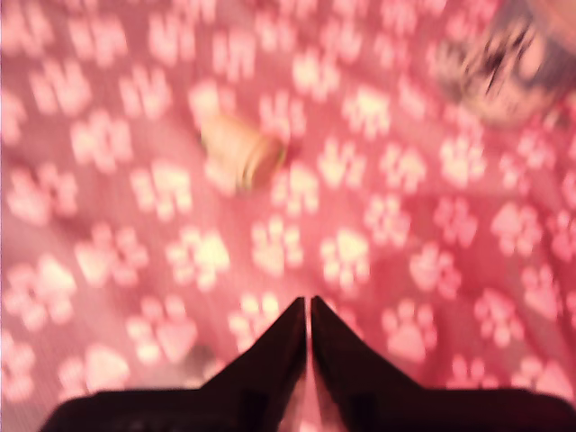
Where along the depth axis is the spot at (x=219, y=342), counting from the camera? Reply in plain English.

Depth: 21.0 centimetres.

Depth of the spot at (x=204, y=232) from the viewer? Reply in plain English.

I'd say 22.9 centimetres.

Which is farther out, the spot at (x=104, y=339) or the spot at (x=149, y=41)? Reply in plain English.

The more distant is the spot at (x=149, y=41).

